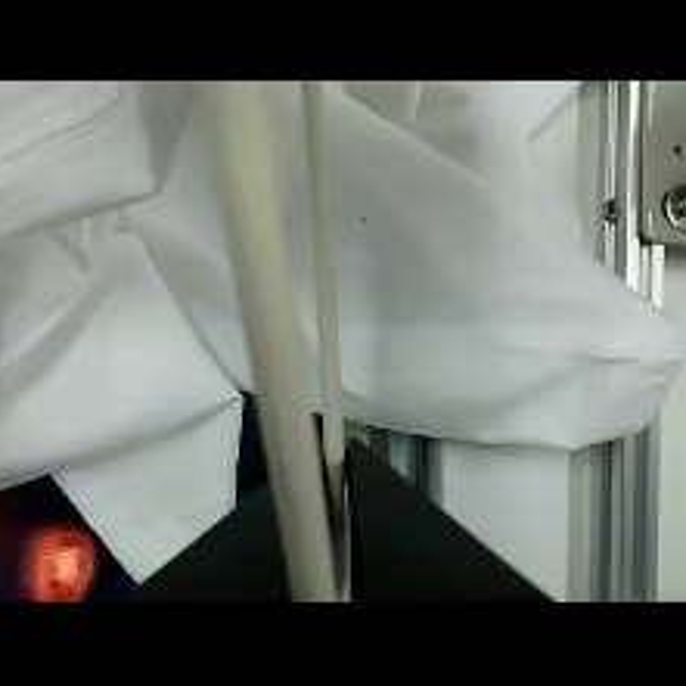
Operator: What depth would a depth sensor at the camera report for the spot at <128, 318>?
Robot: 9.9 inches
Operator: What depth would a depth sensor at the camera report for the spot at <405, 277>?
Robot: 11.1 inches
Operator: What depth would a depth sensor at the camera report for the spot at <69, 457>?
Robot: 9.5 inches
Operator: What depth would a depth sensor at the camera report for the spot at <439, 426>?
Robot: 11.1 inches
Operator: What depth would a depth sensor at the camera report for the spot at <644, 268>?
Robot: 12.4 inches
Operator: What depth would a depth sensor at the camera report for the spot at <333, 259>?
Robot: 11.0 inches
